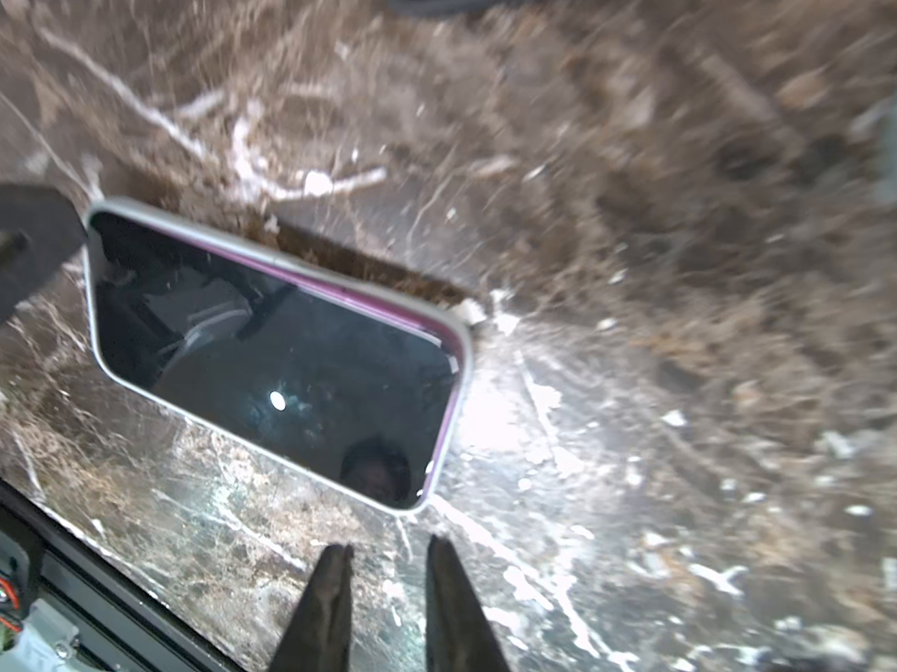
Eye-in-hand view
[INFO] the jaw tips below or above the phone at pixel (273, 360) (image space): below
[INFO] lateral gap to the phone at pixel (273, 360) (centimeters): left 4
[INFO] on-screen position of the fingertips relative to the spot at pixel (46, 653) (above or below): above
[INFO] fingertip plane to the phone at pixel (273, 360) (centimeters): 8
